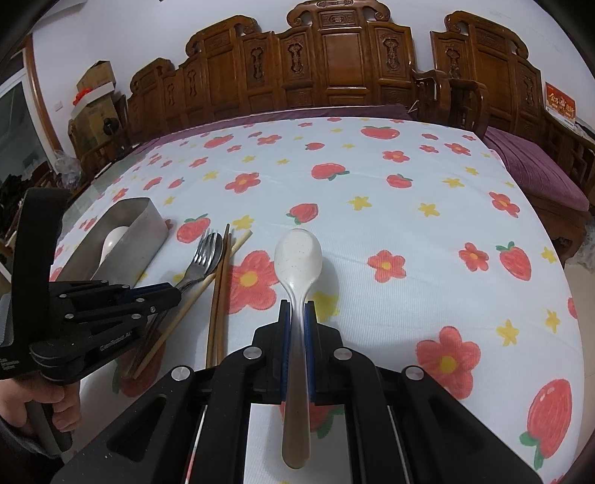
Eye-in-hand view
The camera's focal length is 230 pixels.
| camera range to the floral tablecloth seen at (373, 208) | 25cm |
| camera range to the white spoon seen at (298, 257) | 14cm |
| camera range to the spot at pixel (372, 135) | 40cm |
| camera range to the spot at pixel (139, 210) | 28cm |
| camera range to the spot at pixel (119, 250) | 20cm |
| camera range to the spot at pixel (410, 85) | 82cm |
